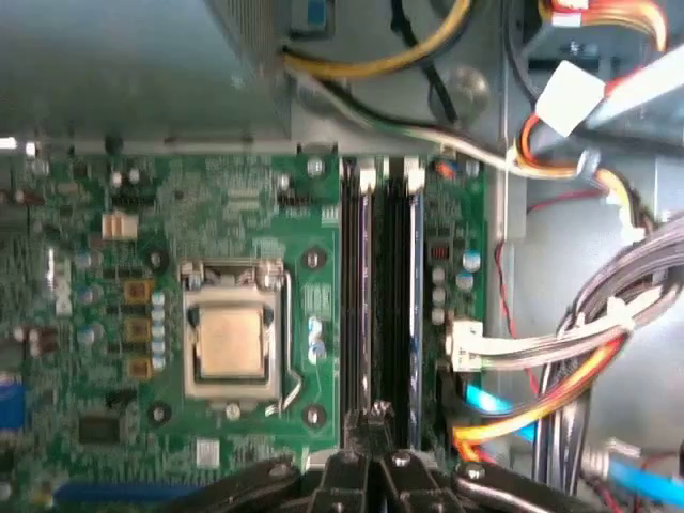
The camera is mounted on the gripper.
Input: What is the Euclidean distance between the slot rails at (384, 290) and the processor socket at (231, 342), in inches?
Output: approx 3.0 in
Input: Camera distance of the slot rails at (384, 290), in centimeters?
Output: Maybe 19.5 cm.
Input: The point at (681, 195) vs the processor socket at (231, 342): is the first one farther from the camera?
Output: No
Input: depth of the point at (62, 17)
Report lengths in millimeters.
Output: That's 95 mm.
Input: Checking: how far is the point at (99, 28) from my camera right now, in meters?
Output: Approximately 0.100 m.
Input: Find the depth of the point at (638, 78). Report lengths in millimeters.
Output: I'd estimate 110 mm.
